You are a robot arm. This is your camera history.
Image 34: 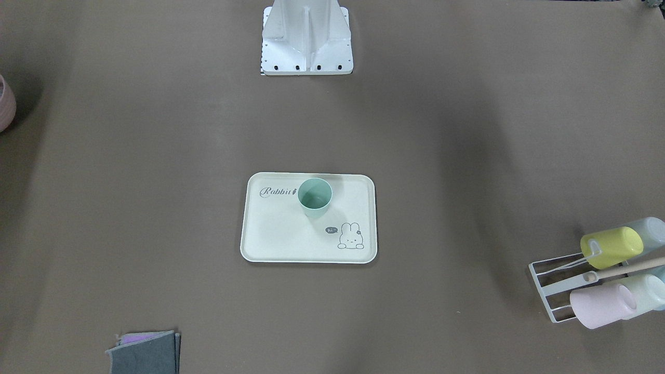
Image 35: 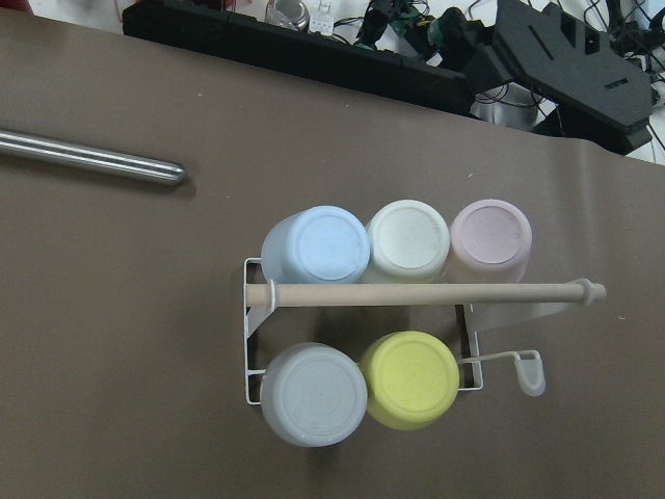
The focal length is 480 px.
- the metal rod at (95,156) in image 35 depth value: 43.9 centimetres
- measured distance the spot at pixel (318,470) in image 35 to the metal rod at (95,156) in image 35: 34.5 centimetres
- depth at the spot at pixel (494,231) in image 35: 35.3 centimetres
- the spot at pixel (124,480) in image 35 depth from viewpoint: 38.7 centimetres
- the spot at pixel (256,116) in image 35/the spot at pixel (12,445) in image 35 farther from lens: The spot at pixel (256,116) in image 35
